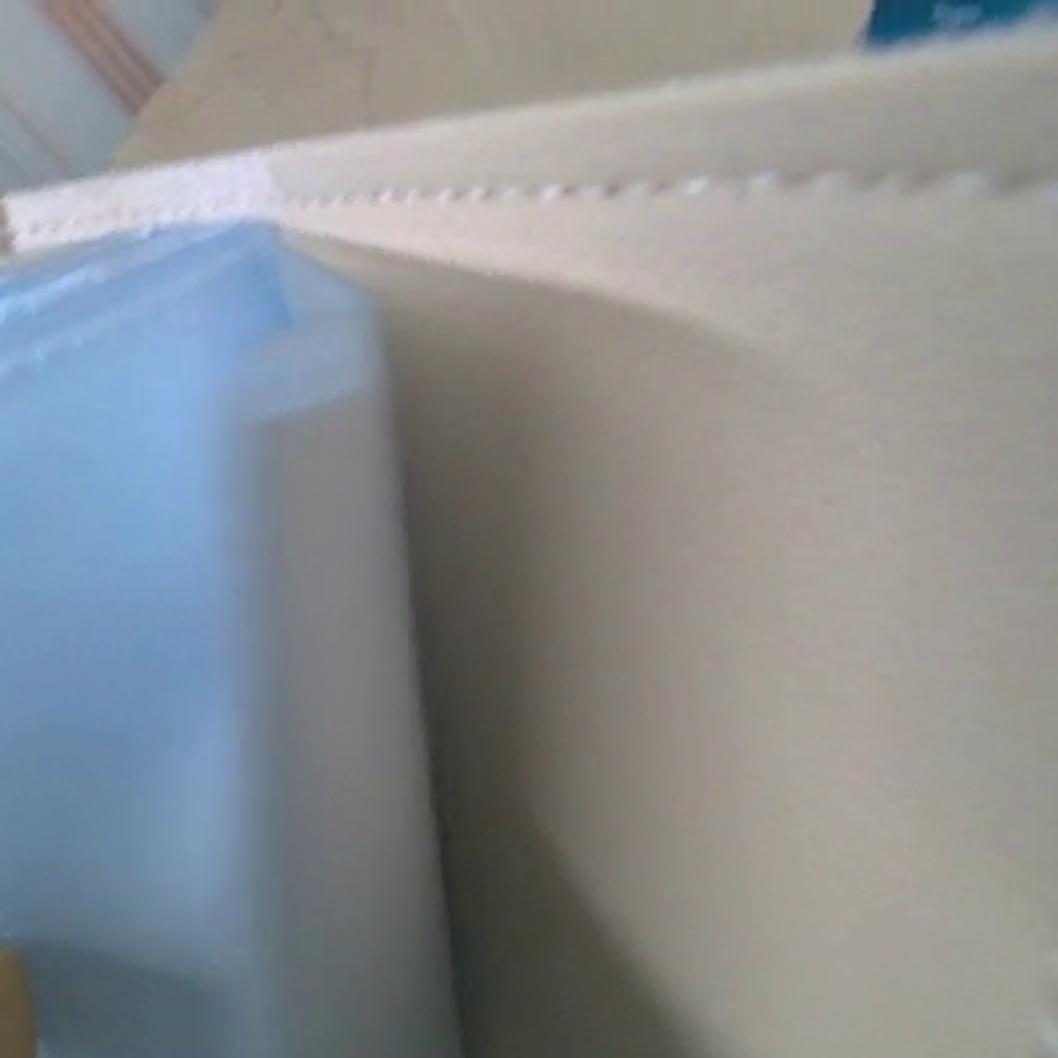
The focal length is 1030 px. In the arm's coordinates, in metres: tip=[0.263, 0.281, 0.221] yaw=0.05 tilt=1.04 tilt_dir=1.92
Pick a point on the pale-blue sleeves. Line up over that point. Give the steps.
Pale-blue sleeves: pixel (17, 679)
Where the gripper would land: (410, 994)
Offset right in the picture ~ -0.015 m
Offset up in the picture ~ 0.019 m
Picture right, in the arm's axes = (cos(yaw), sin(yaw)) = (cos(0.05), sin(0.05)) = (0.999, 0.050)
Picture up, in the arm's axes = (-sin(yaw), cos(yaw)) = (-0.050, 0.999)
Move = offset right * picture right + offset up * picture up = -0.015 * (0.999, 0.050) + 0.019 * (-0.050, 0.999) = (-0.016, 0.018) m
Goal = tip + move = (0.263, 0.281) + (-0.016, 0.018) = (0.247, 0.299) m
Length of the move = sqrt((-0.016)**2 + 0.018**2) = 0.024 m
Lined up before moving (within 0.02 m)? 0.024 >= 0.02, so no
